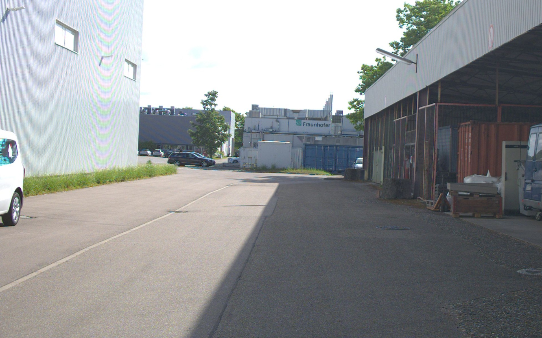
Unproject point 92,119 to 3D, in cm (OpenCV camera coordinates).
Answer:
(-833, -215, 4560)

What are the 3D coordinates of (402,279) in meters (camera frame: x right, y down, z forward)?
(1.64, 1.40, 11.94)

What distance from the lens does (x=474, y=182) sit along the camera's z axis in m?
27.4

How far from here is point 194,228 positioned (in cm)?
1980

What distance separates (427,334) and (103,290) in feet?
13.2

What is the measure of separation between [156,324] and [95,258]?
5.37 meters

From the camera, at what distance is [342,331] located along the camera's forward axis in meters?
8.42

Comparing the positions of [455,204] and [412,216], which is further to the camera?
[455,204]

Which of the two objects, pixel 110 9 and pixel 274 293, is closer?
pixel 274 293

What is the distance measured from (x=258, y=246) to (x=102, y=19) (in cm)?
3306

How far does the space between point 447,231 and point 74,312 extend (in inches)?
468

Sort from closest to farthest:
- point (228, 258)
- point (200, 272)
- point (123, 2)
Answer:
point (200, 272) → point (228, 258) → point (123, 2)

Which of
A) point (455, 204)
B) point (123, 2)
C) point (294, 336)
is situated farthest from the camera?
point (123, 2)

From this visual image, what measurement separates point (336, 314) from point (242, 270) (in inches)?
132

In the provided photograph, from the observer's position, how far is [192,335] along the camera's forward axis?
26.5 feet

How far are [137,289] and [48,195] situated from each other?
17.6 m

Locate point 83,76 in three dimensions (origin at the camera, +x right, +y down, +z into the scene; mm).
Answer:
(-8312, -3957, 43211)

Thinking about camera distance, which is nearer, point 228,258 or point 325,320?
point 325,320

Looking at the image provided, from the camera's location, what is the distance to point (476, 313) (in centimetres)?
959

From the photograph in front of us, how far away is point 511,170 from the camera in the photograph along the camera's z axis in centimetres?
2807

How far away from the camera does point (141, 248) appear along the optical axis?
15231 millimetres

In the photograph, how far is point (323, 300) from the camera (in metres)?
10.2

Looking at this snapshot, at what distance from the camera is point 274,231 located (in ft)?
61.8
